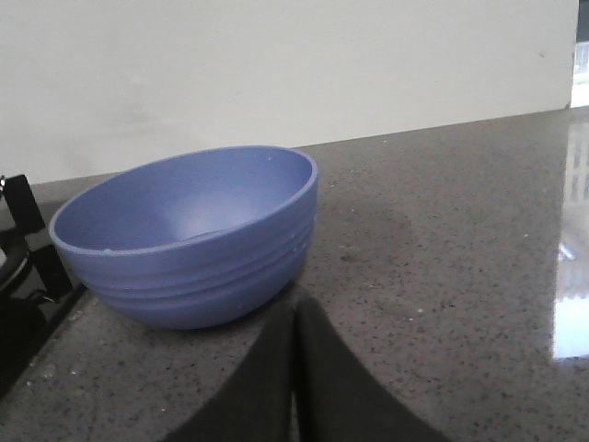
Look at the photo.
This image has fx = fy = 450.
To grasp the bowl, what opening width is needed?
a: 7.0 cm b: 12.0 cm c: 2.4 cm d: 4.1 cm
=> b
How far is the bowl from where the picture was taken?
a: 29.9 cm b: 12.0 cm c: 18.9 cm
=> c
